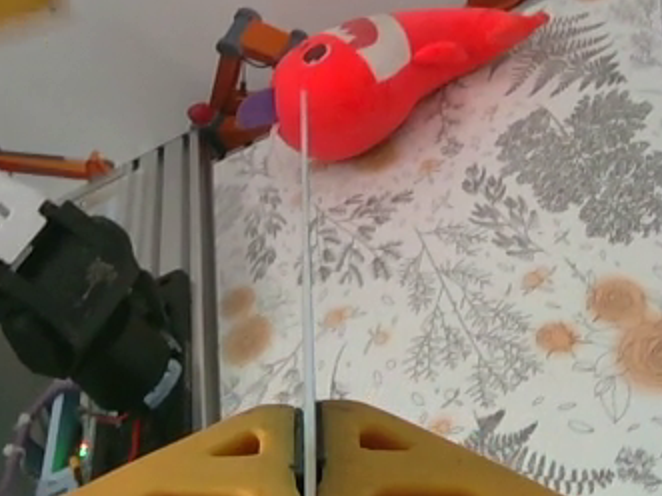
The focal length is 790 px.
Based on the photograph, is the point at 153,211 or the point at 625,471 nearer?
the point at 625,471

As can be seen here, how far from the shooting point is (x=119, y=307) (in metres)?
0.50

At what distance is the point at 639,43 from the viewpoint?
0.58 metres

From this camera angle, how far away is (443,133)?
610 mm

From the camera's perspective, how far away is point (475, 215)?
0.54m

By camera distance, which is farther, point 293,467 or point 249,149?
point 249,149

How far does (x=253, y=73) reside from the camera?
2.507 ft

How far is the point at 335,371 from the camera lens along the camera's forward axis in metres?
0.50

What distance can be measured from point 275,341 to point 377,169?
0.16m

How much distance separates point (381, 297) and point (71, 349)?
0.643 feet

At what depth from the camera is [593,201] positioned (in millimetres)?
497

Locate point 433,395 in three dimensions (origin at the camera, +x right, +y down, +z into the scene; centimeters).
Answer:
(5.7, 8.1, 45.6)

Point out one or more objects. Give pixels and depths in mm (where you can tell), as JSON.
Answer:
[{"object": "plush toy", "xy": [365, 81], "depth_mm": 573}, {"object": "card", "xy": [305, 261]}]

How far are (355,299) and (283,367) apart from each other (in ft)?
0.21

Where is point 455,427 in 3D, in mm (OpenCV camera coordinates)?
(66, 94, 436)

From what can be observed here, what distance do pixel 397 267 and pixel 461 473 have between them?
1.512 feet

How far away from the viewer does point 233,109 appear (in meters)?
0.79

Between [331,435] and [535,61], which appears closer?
[331,435]
